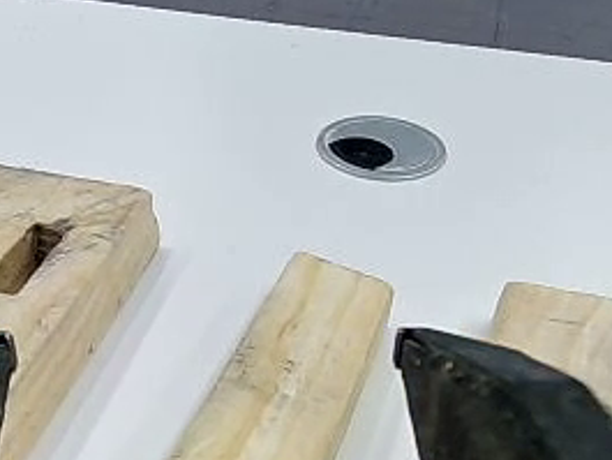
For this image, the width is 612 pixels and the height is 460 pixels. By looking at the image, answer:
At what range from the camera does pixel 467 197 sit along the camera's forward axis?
30.7 centimetres

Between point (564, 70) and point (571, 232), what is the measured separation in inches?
5.91

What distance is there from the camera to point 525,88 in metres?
0.391

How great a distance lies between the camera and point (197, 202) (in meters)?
0.289

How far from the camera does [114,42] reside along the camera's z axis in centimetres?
41.6

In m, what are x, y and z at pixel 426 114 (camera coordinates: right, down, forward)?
(0.057, -0.055, 0.364)

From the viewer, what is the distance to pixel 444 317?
0.245 meters

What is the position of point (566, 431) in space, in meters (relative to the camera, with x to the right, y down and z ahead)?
(0.025, 0.019, 0.069)

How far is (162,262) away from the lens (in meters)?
0.256

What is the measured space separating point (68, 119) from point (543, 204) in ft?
0.719

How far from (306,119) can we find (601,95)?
0.500 ft

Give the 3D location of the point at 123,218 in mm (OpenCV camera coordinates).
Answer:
(-62, -4, 234)

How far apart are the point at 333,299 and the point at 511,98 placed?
0.683 ft

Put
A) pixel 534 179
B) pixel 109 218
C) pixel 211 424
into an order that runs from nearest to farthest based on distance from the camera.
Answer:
pixel 211 424 < pixel 109 218 < pixel 534 179

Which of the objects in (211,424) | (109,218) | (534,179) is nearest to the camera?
(211,424)

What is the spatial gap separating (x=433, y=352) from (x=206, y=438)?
9.5 centimetres

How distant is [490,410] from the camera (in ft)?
0.249

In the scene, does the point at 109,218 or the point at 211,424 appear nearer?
the point at 211,424

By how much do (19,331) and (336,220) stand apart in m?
0.140

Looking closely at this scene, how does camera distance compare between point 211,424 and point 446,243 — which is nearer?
point 211,424

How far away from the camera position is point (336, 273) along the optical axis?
228 millimetres

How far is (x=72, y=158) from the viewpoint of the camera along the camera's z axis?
1.020 feet
